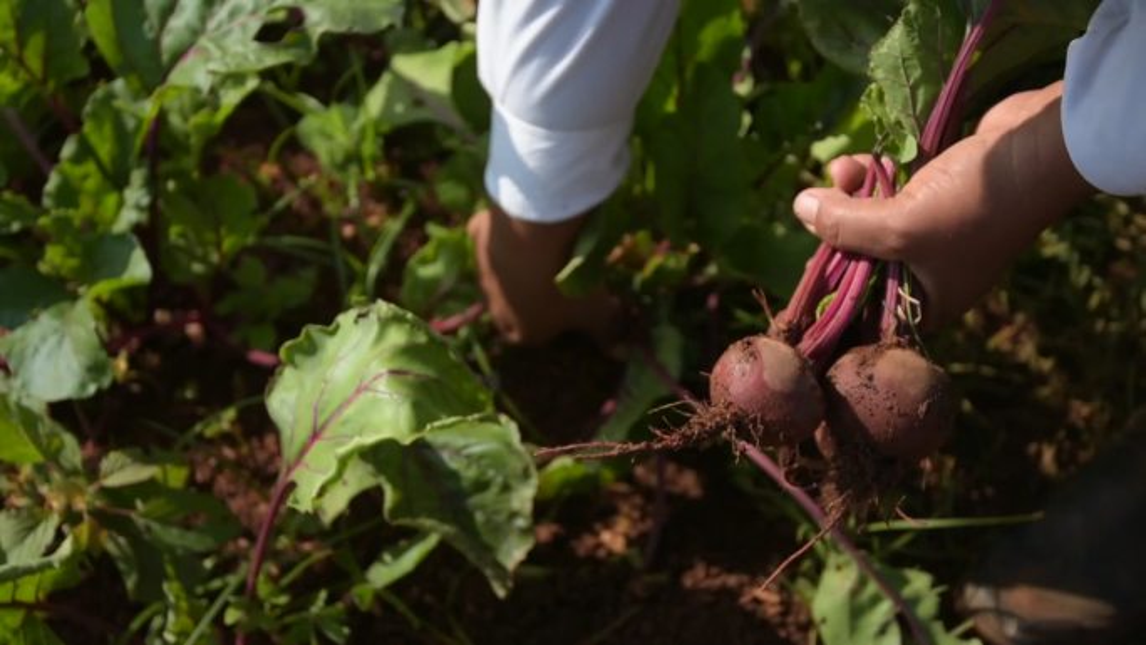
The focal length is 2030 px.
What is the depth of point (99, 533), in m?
1.43
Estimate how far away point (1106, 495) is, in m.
1.53
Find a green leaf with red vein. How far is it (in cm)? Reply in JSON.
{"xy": [362, 392], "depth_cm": 134.1}
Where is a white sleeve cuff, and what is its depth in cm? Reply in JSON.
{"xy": [553, 166], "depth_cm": 134.5}
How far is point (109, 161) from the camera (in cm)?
150.2
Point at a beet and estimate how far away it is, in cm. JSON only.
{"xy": [892, 401], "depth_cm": 122.8}
